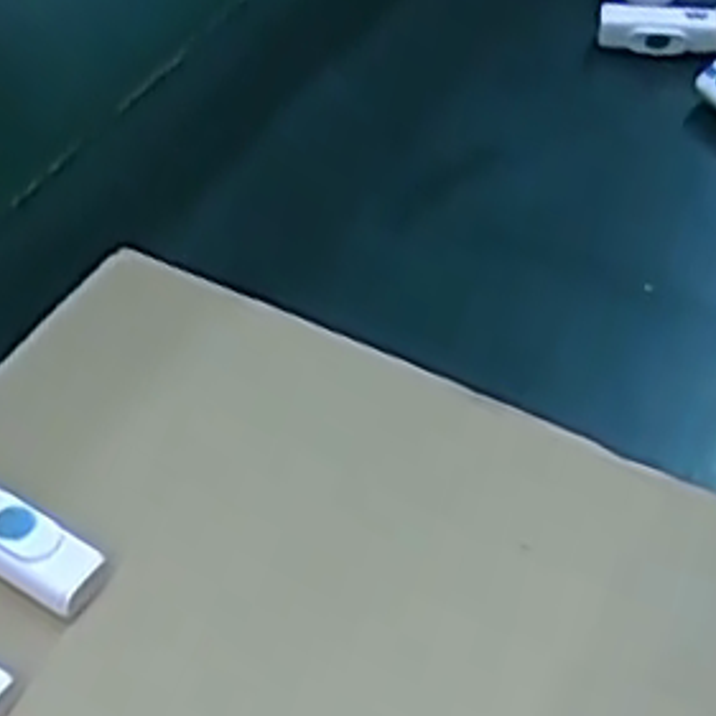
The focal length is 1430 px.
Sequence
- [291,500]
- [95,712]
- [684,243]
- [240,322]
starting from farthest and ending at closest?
[684,243], [240,322], [291,500], [95,712]

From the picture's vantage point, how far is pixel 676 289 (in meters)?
0.455

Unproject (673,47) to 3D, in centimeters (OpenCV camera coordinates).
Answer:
(12.0, -11.8, 53.0)

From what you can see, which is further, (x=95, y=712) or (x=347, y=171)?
(x=347, y=171)

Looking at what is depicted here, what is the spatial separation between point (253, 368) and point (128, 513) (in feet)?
0.183

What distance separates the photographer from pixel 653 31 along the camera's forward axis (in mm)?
527

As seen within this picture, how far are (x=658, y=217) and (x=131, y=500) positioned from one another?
0.208m

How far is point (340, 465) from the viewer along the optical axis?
379 mm

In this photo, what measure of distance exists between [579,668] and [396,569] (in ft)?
0.165

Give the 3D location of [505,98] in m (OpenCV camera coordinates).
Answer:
(0.054, -0.095, 0.517)

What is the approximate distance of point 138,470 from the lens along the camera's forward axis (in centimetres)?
38.0

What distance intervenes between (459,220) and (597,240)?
0.046 meters

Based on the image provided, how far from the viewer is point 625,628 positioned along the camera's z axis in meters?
0.352

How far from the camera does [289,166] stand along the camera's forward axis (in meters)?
0.480

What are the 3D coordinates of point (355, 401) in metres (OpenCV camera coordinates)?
(-0.001, 0.012, 0.393)

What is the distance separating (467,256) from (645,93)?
0.123m

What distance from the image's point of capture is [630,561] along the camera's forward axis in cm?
36.5

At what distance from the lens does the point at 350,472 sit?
0.378 meters

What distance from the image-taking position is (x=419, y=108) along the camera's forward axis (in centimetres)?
50.7

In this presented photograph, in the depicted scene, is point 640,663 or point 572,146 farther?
point 572,146

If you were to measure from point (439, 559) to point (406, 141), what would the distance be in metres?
0.181

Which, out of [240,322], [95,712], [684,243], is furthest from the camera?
[684,243]

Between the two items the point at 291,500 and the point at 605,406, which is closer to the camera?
the point at 291,500
